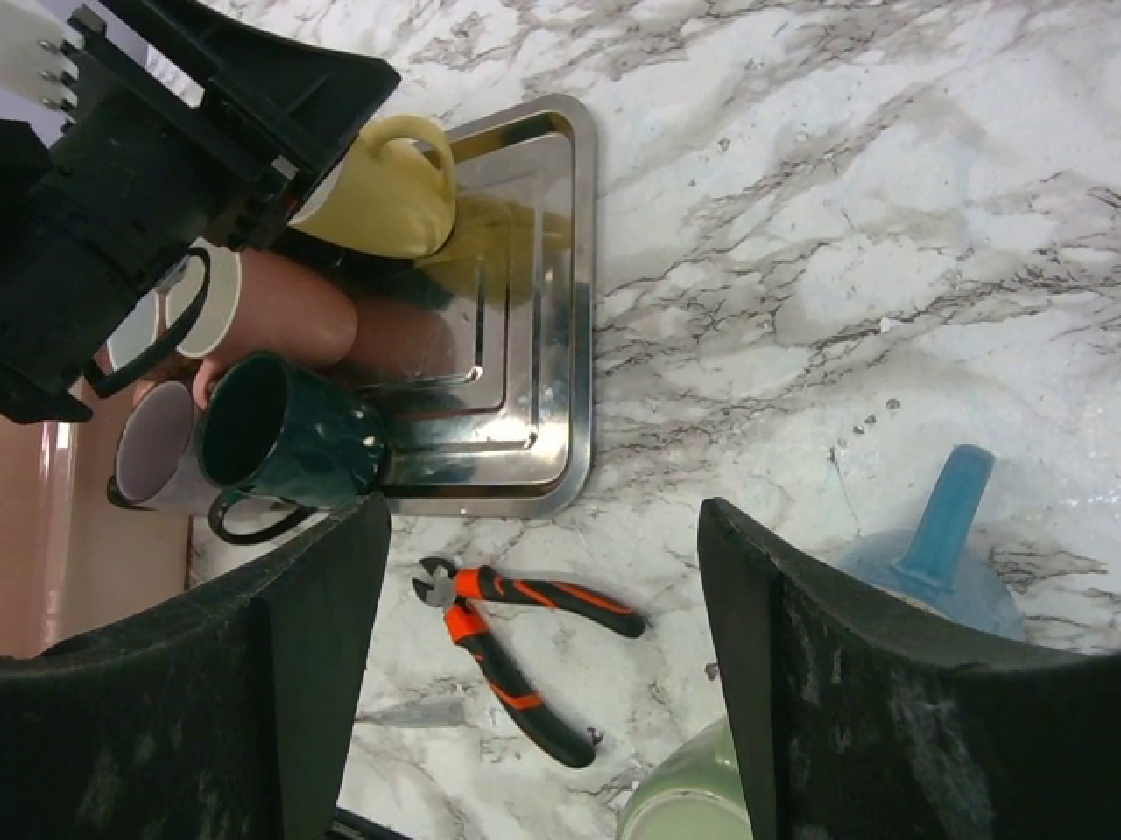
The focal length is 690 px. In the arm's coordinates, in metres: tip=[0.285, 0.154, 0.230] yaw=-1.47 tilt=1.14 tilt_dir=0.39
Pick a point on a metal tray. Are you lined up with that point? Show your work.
Metal tray: pixel (487, 419)
Going straight down, the gripper lands at: (791, 533)
Gap right in the image ≈ -0.180 m
Gap up in the image ≈ 0.077 m
Image right, in the arm's axes = (cos(yaw), sin(yaw)) = (cos(-1.47), sin(-1.47)) = (0.101, -0.995)
Image up, in the arm's axes = (-sin(yaw), cos(yaw)) = (0.995, 0.101)
Move = gap right · image right + gap up · image up = -0.180 · (0.101, -0.995) + 0.077 · (0.995, 0.101) = (0.058, 0.187) m
New position = tip + move = (0.285, 0.154) + (0.058, 0.187) = (0.343, 0.341) m
Distance to move = √(0.058² + 0.187²) = 0.196 m
Lined up (within 0.02 m)? 0.196 ≥ 0.02, so no
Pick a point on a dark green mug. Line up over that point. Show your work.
Dark green mug: pixel (286, 436)
Going straight down, the gripper lands at: (791, 533)
Gap right in the image ≈ -0.260 m
Gap up in the image ≈ 0.061 m
Image right, in the arm's axes = (cos(yaw), sin(yaw)) = (cos(-1.47), sin(-1.47)) = (0.101, -0.995)
Image up, in the arm's axes = (-sin(yaw), cos(yaw)) = (0.995, 0.101)
Move = gap right · image right + gap up · image up = -0.260 · (0.101, -0.995) + 0.061 · (0.995, 0.101) = (0.034, 0.265) m
New position = tip + move = (0.285, 0.154) + (0.034, 0.265) = (0.319, 0.419) m
Distance to move = √(0.034² + 0.265²) = 0.267 m
Lined up before moving (within 0.02 m)? 0.267 ≥ 0.02, so no
